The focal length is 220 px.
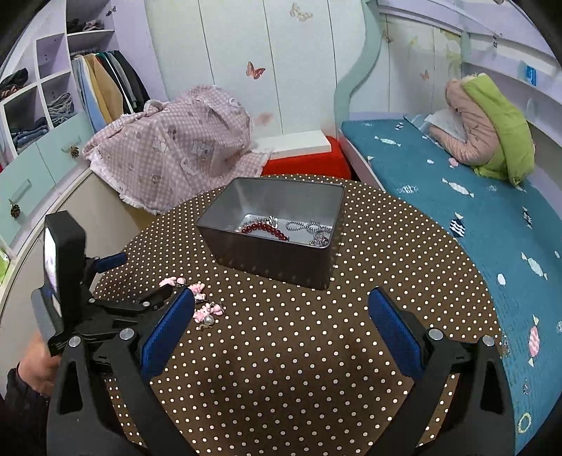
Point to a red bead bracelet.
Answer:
(263,227)

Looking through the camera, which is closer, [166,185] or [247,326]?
[247,326]

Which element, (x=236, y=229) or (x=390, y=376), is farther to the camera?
(x=236, y=229)

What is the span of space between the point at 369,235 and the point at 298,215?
0.314 feet

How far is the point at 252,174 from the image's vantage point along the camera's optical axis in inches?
47.44

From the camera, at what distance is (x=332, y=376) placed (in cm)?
15.0

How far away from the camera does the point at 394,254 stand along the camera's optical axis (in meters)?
0.229

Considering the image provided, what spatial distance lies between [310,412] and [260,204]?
9.93 inches

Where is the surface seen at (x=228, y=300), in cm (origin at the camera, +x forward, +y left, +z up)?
(22.3, 5.6, -7.8)

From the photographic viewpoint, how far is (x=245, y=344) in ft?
0.602

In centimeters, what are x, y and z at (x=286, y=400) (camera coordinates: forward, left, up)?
(14.0, -0.5, -14.4)

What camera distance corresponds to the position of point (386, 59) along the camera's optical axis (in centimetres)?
98.5

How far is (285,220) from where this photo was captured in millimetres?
297

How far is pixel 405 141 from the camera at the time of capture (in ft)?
3.422

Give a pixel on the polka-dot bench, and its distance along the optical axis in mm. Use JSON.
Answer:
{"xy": [281, 350], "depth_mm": 175}

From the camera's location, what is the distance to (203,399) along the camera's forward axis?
14.4cm

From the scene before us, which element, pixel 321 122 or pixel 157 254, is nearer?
pixel 157 254

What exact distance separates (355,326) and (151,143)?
845 millimetres

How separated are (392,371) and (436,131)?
4.521 ft
